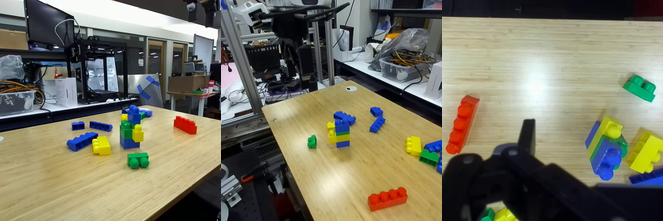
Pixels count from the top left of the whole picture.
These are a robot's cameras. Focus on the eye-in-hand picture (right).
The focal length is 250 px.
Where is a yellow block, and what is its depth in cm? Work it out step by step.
Pixel: (646, 153)
Opposite edges: (635, 170), (658, 136)
Size in pixels = √((658 − 635)² + (170 − 136)²) = 41 px
Physical size ≈ 9.8 cm
Distance = focal length × physical size / size in pixels = 250 × 9.8 / 41 = 59.8 cm
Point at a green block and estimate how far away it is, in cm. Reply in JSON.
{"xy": [638, 90], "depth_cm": 53.5}
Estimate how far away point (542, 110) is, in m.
0.579
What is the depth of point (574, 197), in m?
0.081
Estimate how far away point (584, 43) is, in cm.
53.6
